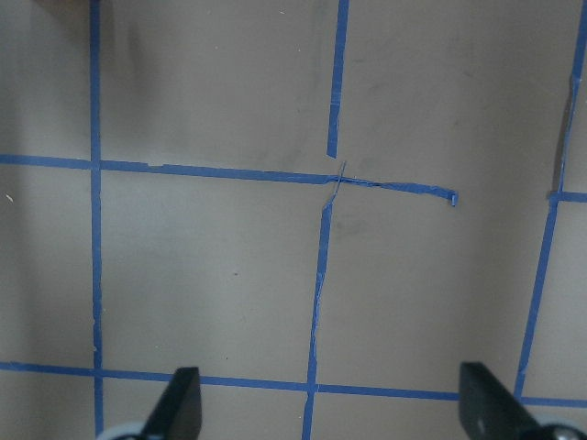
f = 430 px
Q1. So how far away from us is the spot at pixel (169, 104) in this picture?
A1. about 17 in

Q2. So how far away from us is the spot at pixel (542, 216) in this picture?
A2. about 18 in

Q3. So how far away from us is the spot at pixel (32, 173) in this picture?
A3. about 18 in

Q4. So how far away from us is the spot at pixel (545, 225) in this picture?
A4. about 18 in

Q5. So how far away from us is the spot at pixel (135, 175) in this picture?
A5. about 17 in

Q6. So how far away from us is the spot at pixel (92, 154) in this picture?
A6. about 17 in

